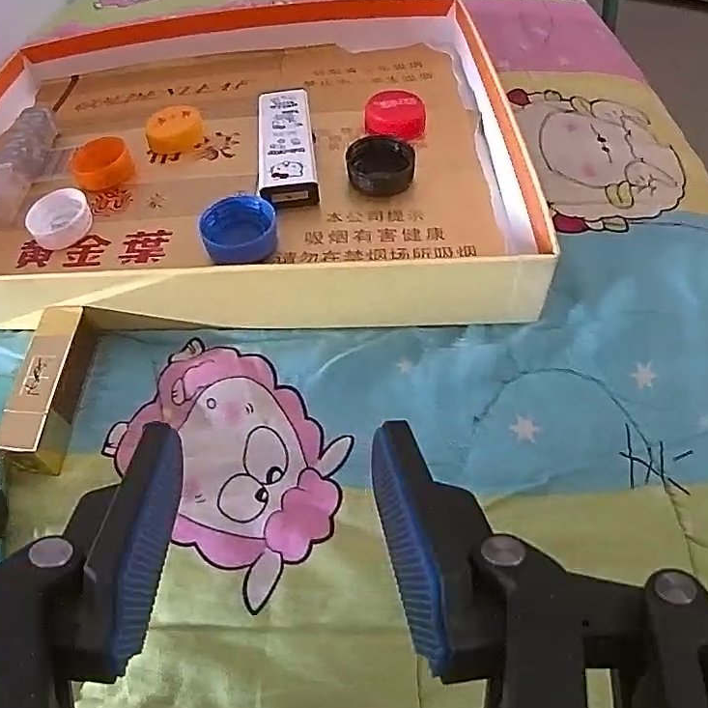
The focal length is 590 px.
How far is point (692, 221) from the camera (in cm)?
21.7
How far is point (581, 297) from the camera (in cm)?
20.1
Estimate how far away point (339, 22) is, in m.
0.343
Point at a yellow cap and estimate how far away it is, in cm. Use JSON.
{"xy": [172, 130], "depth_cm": 28.7}
